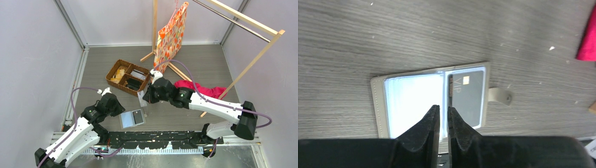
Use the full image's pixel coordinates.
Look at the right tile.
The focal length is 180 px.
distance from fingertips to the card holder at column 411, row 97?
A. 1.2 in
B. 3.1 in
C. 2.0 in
B
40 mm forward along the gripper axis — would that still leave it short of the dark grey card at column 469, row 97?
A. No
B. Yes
B
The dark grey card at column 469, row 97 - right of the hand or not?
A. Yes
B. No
A
